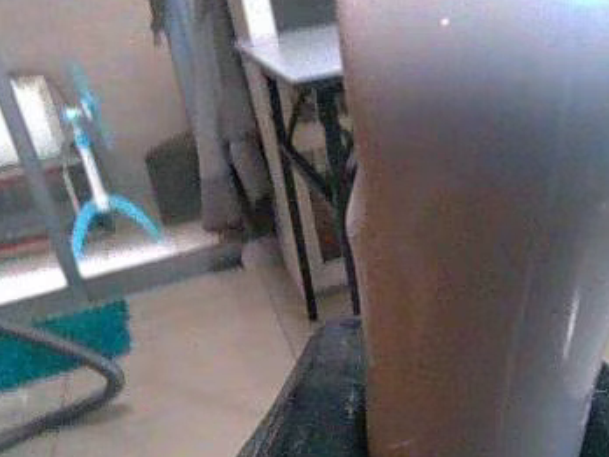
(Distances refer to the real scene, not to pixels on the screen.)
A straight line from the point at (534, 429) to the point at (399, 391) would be 0.4 inches long.
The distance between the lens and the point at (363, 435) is 2.5 inches.
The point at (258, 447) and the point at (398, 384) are 1.0 inches apart.
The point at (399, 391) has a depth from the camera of 2.2 inches.
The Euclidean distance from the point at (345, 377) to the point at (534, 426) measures 0.8 inches.
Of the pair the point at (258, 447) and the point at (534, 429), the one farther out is the point at (258, 447).
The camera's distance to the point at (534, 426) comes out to 2.1 inches.
